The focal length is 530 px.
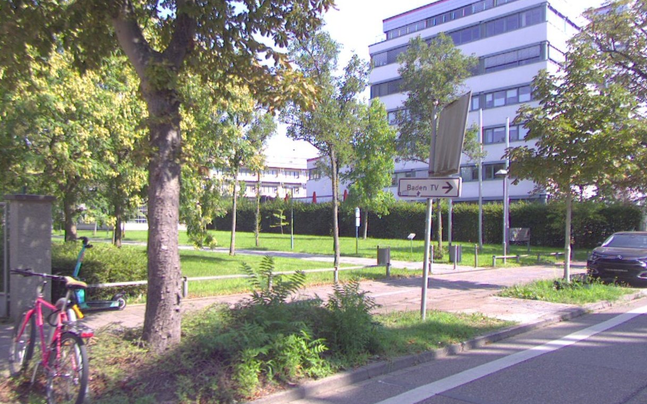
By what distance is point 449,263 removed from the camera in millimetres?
20100

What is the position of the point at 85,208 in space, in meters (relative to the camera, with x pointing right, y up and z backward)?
(-5.01, -0.12, -10.57)

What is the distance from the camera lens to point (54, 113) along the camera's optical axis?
9829mm

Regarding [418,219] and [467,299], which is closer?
[467,299]

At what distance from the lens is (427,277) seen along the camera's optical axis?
1524cm

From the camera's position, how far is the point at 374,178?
41.3 meters

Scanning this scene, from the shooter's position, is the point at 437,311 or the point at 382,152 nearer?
the point at 437,311

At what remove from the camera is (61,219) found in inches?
436

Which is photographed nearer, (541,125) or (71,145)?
(71,145)

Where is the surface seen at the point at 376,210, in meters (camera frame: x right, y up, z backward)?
(4.64, -0.78, -49.12)

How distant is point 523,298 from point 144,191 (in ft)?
27.7

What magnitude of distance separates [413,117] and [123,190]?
47.1 feet

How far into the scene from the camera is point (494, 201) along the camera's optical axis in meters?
43.0

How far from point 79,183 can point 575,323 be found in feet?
31.2

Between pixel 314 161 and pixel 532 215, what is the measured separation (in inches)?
803

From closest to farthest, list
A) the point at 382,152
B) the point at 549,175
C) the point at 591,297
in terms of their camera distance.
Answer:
the point at 591,297 < the point at 549,175 < the point at 382,152

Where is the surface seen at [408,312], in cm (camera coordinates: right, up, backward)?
(138, -177, -898)

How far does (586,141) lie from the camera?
13.4 meters

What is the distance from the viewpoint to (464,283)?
13.9 m

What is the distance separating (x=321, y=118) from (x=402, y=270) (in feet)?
17.2

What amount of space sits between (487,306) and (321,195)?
2174 inches

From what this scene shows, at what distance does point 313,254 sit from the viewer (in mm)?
23535

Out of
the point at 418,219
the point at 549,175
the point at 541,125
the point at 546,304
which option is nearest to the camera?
the point at 546,304
